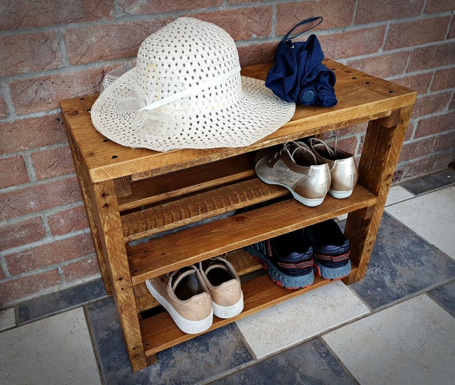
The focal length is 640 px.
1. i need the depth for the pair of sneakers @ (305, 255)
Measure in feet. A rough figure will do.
The depth is 4 feet.
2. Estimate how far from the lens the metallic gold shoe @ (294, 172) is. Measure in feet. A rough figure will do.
About 4 feet from the camera.
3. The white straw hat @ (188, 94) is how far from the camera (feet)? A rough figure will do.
It's about 3 feet away.
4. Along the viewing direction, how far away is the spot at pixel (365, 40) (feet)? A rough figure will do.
5 feet or so.
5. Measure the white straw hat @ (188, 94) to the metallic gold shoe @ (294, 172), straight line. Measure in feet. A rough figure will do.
approx 1 foot
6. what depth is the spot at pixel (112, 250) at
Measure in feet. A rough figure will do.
4 feet, roughly.
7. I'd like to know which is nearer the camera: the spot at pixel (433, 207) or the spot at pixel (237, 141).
Should be the spot at pixel (237, 141).
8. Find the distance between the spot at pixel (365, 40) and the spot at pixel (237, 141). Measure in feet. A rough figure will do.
My estimate is 2 feet.
